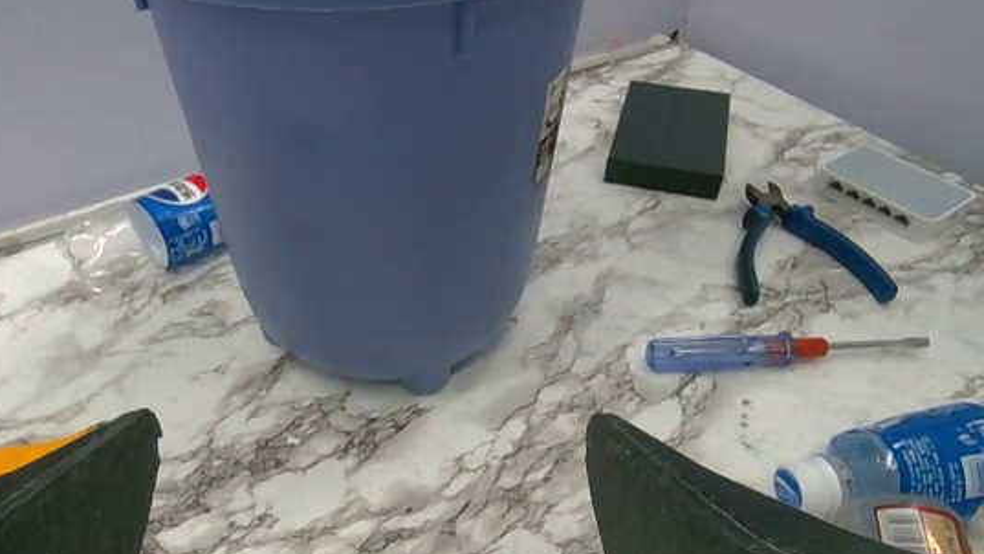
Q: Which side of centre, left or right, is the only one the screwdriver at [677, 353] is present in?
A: right
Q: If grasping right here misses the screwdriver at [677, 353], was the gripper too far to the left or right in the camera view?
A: left
